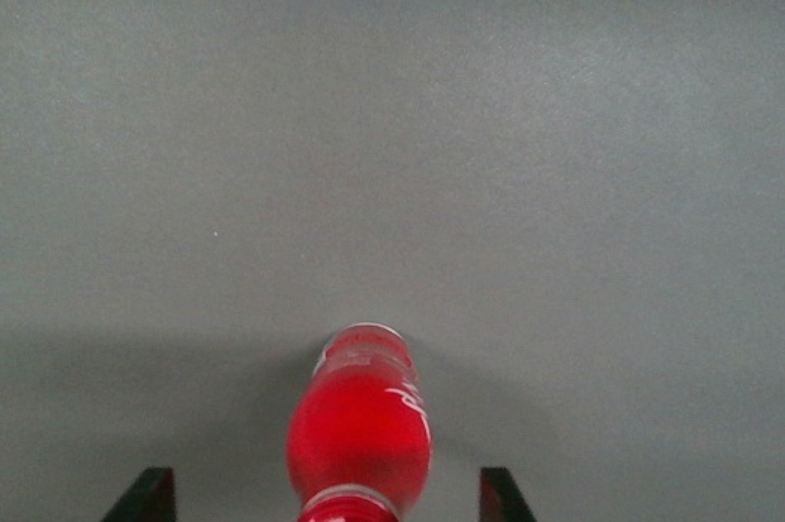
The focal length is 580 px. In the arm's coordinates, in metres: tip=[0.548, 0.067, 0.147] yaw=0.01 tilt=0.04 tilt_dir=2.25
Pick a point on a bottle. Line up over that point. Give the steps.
Bottle: at (357, 444)
Where the gripper would land: (320, 482)
Offset right in the image ≈ 0.009 m
Offset up in the image ≈ 0.003 m
Image right, in the arm's axes = (cos(yaw), sin(yaw)) = (cos(0.01), sin(0.01)) = (1.000, 0.010)
Image up, in the arm's axes = (-sin(yaw), cos(yaw)) = (-0.010, 1.000)
Move = offset right * image right + offset up * image up = 0.009 * (1.000, 0.010) + 0.003 * (-0.010, 1.000) = (0.009, 0.003) m
Target = tip + move = (0.548, 0.067) + (0.009, 0.003) = (0.557, 0.070) m
Length of the move = sqrt(0.009^2 + 0.003^2) = 0.009 m
Already lined up (within 0.02 m)? 0.009 < 0.02, so yes
